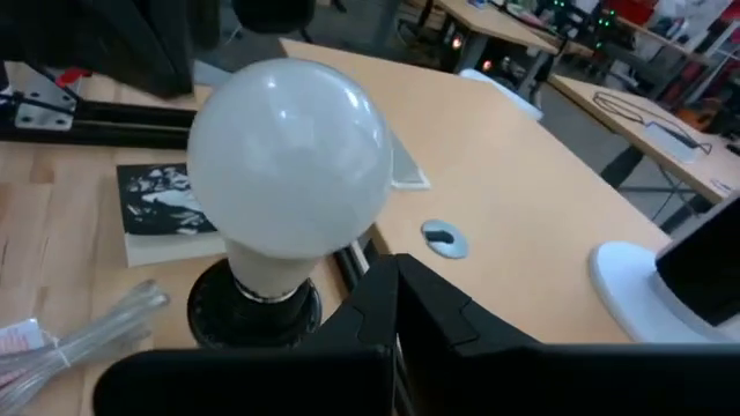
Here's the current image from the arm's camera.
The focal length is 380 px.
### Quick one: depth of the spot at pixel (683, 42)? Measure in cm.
I'd estimate 498.5 cm.

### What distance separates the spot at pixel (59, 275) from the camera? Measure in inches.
Depth: 13.2 in.

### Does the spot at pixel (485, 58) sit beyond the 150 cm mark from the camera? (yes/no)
Yes

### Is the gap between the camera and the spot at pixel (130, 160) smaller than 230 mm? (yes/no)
No

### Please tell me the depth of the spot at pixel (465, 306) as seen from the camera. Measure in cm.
I'd estimate 7.2 cm.

